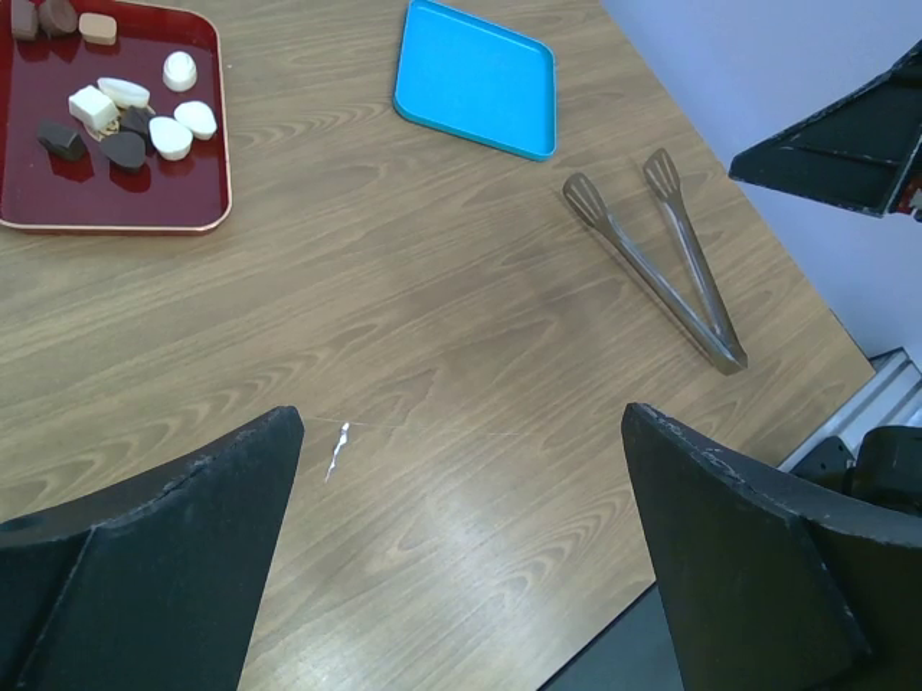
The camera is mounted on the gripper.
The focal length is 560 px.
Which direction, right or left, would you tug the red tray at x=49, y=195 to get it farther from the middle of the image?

Left.

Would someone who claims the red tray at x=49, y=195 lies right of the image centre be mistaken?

Yes.

